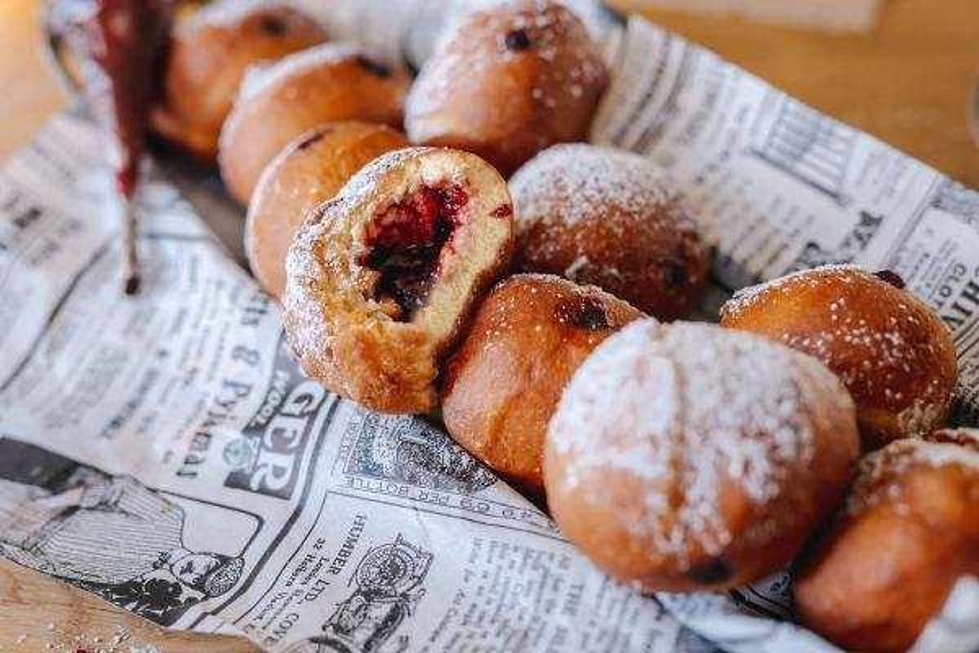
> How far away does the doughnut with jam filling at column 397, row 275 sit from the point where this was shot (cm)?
From the viewpoint of this photo, the doughnut with jam filling at column 397, row 275 is 39.4 cm away.
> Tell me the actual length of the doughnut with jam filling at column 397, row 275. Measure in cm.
At full length, the doughnut with jam filling at column 397, row 275 measures close to 7.3 cm.
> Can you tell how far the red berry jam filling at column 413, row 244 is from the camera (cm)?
The z-distance from the camera to the red berry jam filling at column 413, row 244 is 39.6 cm.
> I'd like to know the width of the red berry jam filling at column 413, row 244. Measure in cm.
To fit around the red berry jam filling at column 413, row 244, the fingers should spread 2.1 cm.
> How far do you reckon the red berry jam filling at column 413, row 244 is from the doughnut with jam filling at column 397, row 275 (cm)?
The red berry jam filling at column 413, row 244 and the doughnut with jam filling at column 397, row 275 are 1.0 cm apart.
